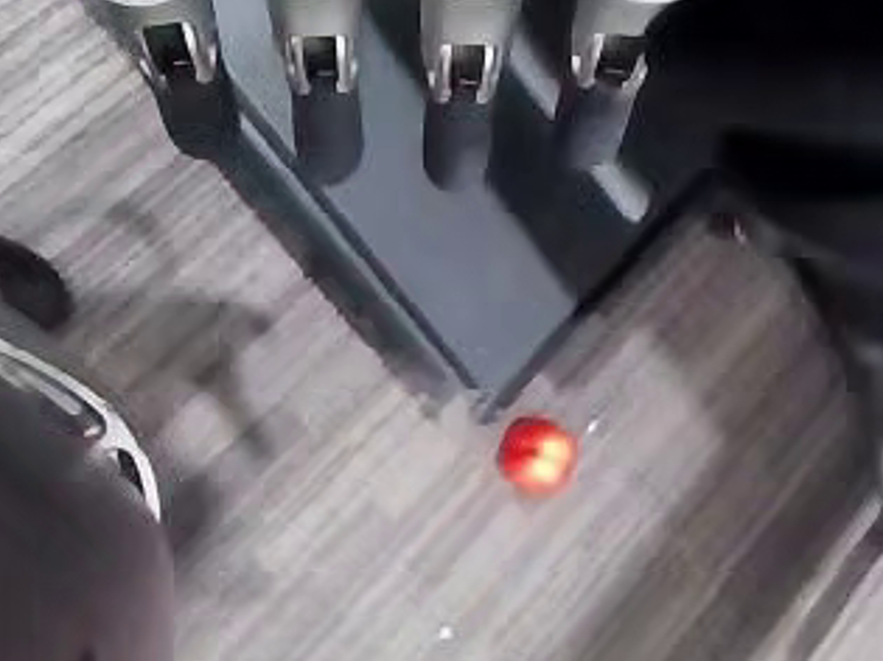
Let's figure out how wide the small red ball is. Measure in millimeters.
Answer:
63 mm
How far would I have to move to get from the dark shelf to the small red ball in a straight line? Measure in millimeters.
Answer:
196 mm
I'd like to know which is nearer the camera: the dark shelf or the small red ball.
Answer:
the dark shelf
